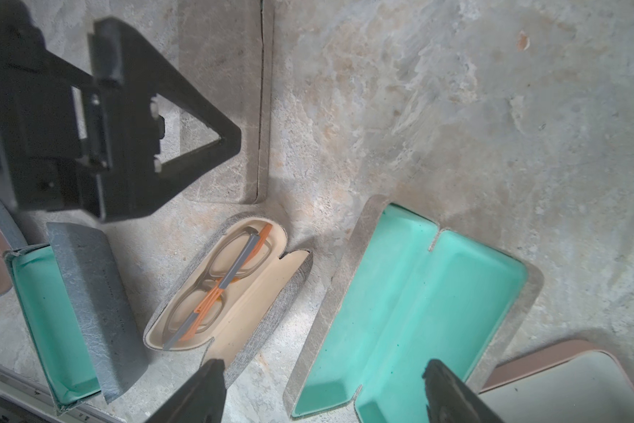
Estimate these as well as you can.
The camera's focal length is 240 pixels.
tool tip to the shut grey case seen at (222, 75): 21.7 cm
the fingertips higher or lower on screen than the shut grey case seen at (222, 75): lower
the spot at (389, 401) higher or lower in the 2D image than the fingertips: lower
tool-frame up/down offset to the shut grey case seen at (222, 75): 10.2 cm up
